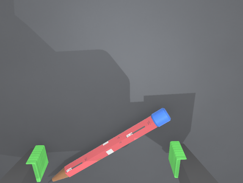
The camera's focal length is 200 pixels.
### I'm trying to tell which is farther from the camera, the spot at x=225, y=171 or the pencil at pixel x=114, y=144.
the spot at x=225, y=171

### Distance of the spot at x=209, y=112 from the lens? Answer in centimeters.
14.1cm

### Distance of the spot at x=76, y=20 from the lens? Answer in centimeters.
11.2cm

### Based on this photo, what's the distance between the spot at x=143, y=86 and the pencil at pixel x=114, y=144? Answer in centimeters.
4.5cm

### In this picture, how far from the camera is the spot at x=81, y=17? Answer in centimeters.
11.1cm

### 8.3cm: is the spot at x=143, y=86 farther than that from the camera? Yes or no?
yes

